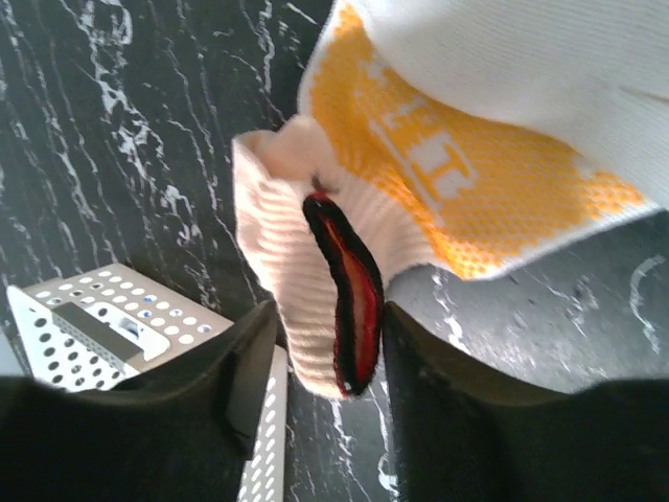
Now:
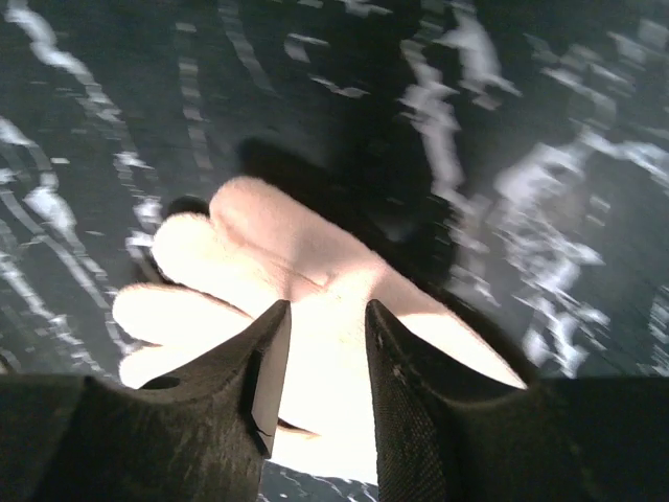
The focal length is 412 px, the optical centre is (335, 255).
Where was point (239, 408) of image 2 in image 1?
on the gripper
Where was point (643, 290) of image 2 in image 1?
out of view
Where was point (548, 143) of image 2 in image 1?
out of view
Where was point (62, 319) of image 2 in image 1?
[349, 438]
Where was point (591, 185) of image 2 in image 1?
out of view
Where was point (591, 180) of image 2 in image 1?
out of view
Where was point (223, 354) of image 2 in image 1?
on the gripper
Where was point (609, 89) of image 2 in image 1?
out of view
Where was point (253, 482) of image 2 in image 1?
on the gripper
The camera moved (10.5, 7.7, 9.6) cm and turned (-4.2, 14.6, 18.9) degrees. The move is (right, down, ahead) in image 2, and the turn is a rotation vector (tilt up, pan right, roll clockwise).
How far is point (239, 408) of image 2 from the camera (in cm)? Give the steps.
Match in image 1: it moves with the camera, so can't triangulate
Estimated depth ≈ 7.0 cm
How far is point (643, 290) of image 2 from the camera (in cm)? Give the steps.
Match in image 1: out of view, so can't triangulate
Estimated depth ≈ 13.4 cm
